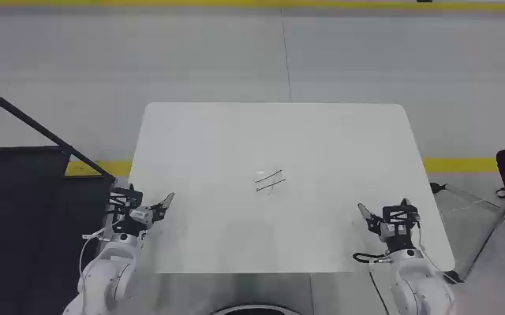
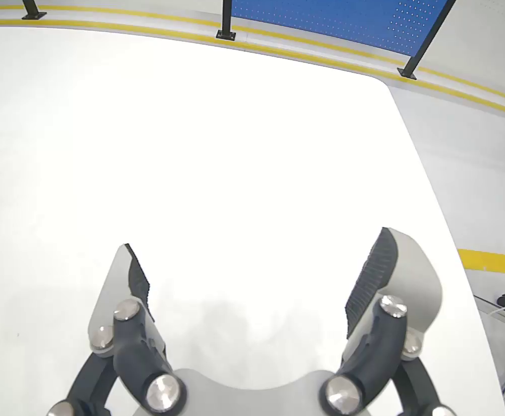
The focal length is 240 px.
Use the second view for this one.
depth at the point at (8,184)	23.0 cm
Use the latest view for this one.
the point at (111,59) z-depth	37.4 cm
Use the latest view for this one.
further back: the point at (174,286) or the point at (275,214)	The point at (275,214)
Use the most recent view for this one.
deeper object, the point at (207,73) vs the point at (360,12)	The point at (360,12)
